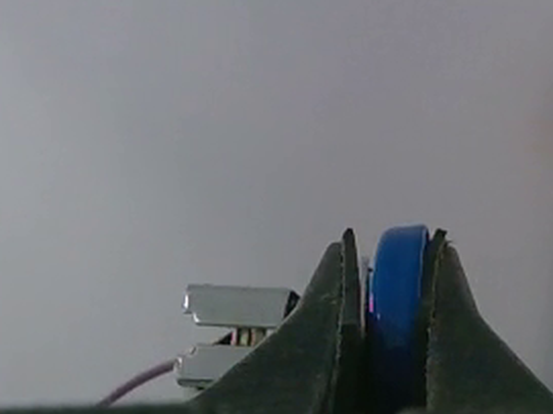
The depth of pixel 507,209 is 81.0 centimeters.
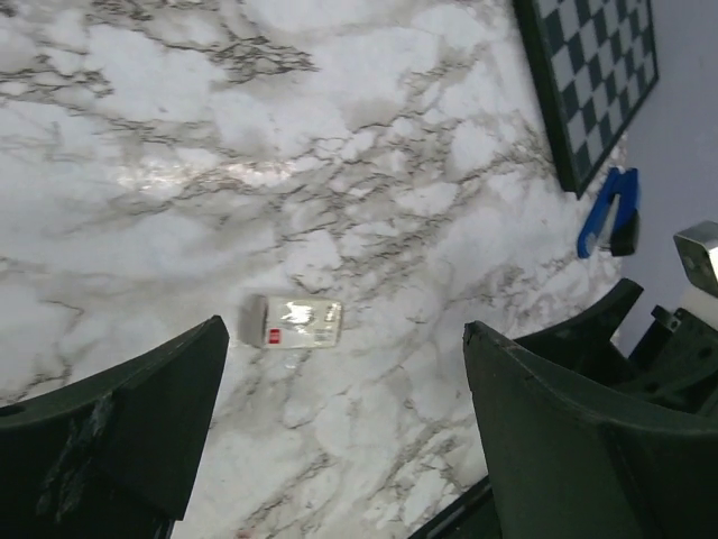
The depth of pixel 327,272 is 29.6 centimeters.
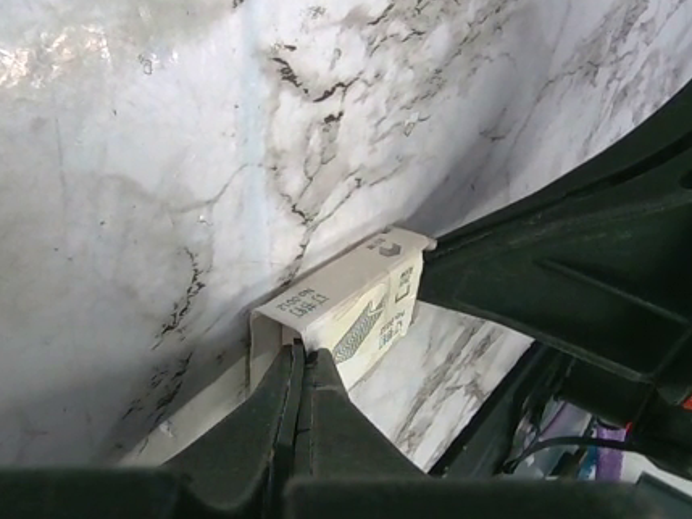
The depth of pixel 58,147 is 9.3 centimeters.
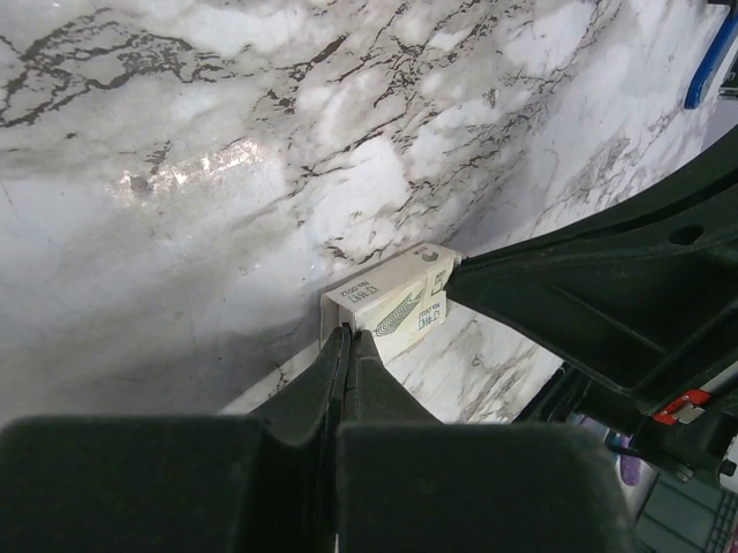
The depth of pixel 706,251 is 13.8 centimeters.
